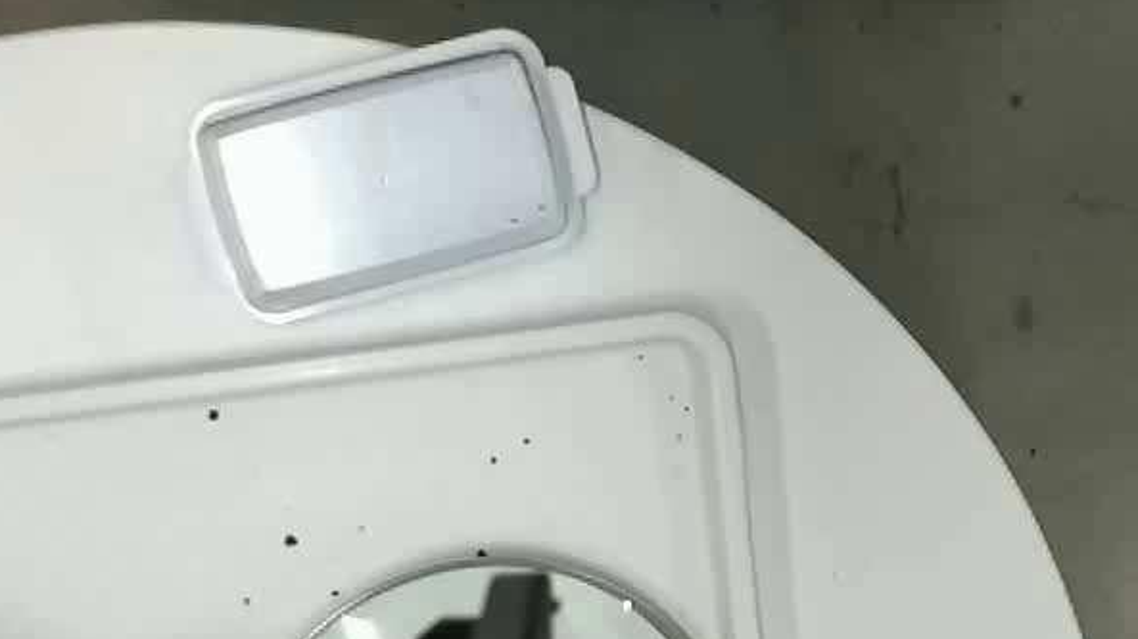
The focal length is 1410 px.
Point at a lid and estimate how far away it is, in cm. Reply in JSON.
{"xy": [396, 169], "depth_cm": 62.8}
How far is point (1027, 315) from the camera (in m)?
1.471
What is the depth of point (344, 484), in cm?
66.0
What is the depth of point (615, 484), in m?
0.677
